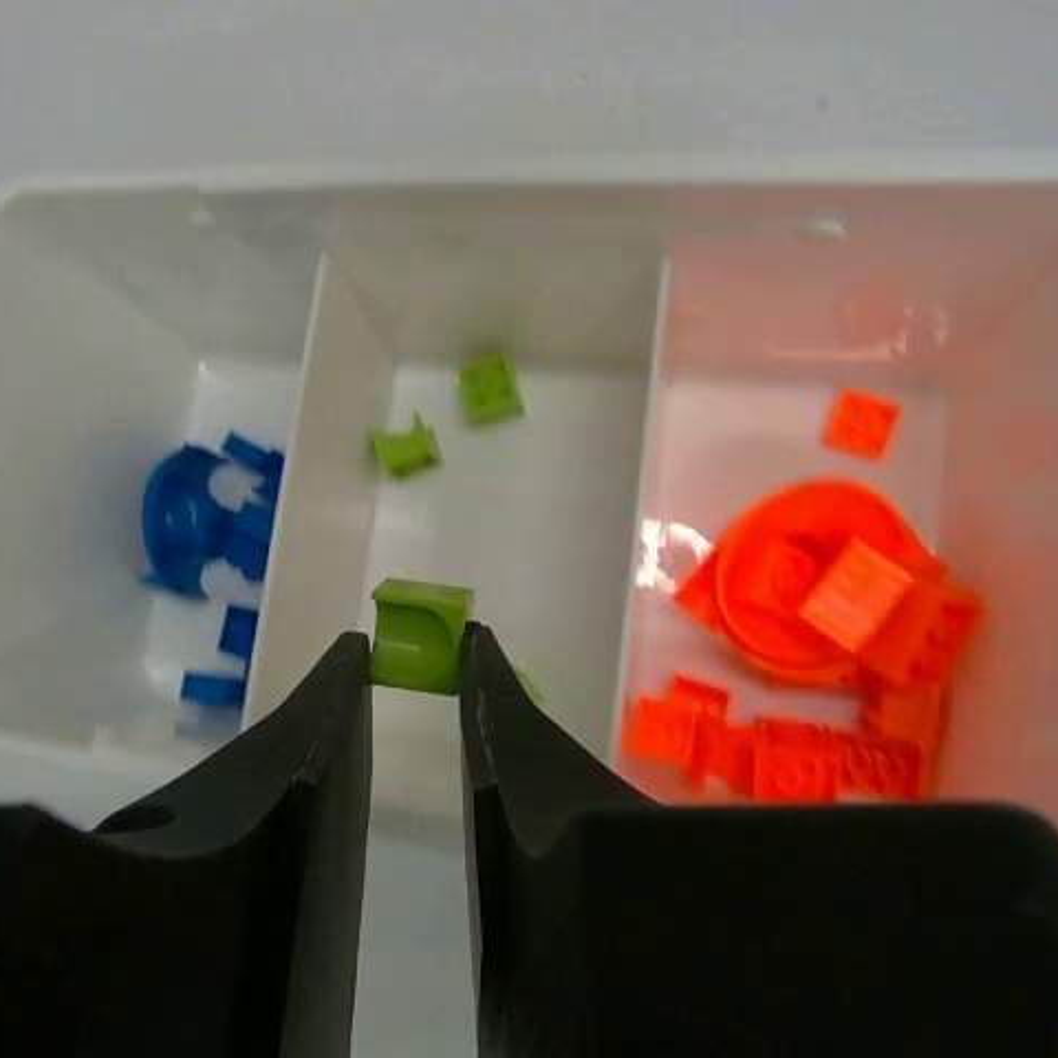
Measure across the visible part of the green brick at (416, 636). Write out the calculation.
Actual size ~ 1.3 cm
Endpoints: (373, 631), (458, 641)
Size in pixels = sqrt((458 - 373)**2 + (641 - 631)**2) = 86 px
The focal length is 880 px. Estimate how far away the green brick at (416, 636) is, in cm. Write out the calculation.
Depth = focal length * actual size / size in pixels = 880 * 1.3 / 86 = 13.3 cm
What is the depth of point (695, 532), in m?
0.250
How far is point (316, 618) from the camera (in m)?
0.240
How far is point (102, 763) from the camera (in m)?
0.186
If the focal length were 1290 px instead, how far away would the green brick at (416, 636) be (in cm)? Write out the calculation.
Depth = focal length * actual size / size in pixels = 1290 * 1.3 / 86 = 19.5 cm
